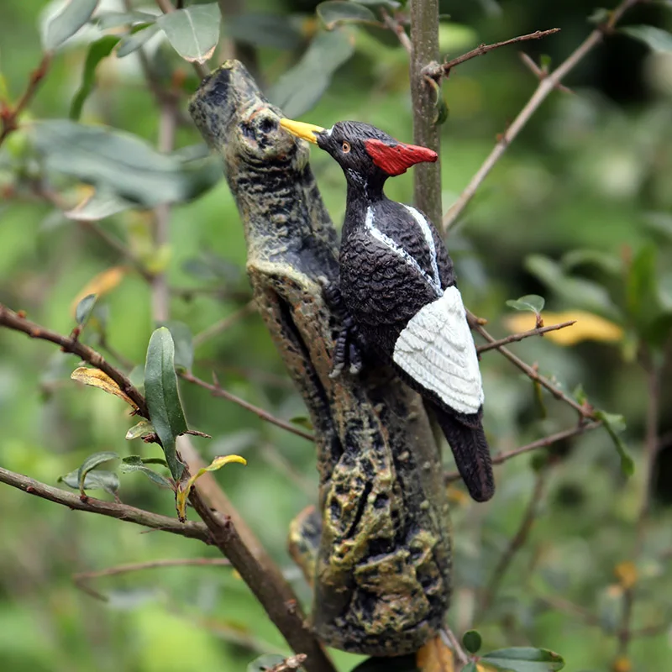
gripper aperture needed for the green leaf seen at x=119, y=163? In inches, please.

I'd say 0.5 inches.

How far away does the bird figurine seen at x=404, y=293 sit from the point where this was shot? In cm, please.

The camera is 21.6 centimeters from the bird figurine seen at x=404, y=293.

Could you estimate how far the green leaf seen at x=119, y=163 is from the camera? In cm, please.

27.4 centimeters from the camera.

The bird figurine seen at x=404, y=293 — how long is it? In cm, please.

6.7 centimeters.

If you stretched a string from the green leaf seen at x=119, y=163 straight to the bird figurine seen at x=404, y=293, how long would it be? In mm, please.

Roughly 86 millimeters.

